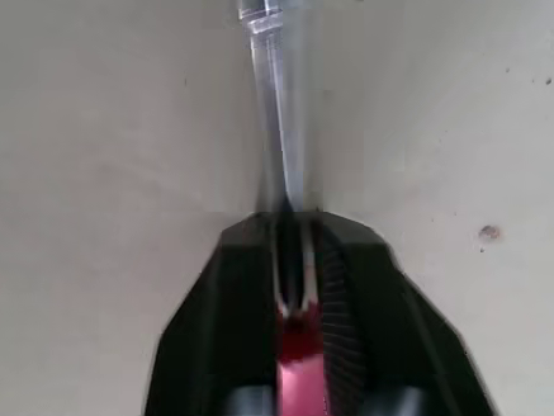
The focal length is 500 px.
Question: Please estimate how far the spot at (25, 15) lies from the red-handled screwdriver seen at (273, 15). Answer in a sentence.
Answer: The distance is about 4.2 cm.

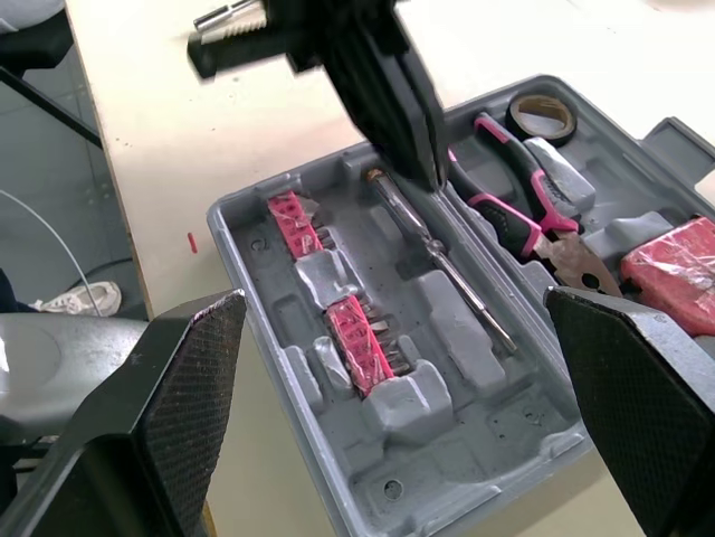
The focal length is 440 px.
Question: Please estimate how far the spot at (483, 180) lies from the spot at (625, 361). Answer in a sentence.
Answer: The distance is about 20.4 cm.

